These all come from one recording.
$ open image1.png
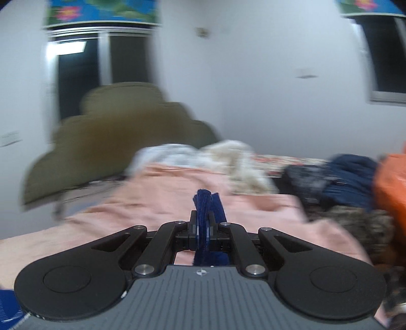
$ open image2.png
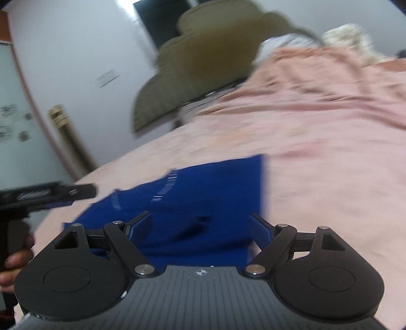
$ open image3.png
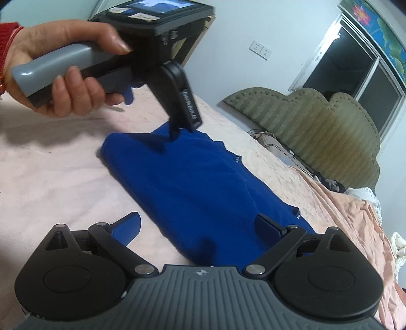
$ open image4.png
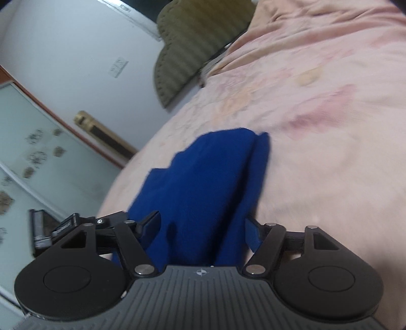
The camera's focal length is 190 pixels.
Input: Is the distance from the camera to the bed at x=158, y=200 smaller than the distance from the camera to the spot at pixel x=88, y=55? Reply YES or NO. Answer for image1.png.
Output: YES.
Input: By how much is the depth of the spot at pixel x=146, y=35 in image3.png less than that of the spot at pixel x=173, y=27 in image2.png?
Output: 3.8ft.
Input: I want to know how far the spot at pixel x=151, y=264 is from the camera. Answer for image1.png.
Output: 0.2ft.
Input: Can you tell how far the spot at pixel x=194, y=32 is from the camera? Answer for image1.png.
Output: 6.3ft.
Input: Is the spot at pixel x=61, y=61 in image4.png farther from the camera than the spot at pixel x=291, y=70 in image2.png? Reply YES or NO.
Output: YES.
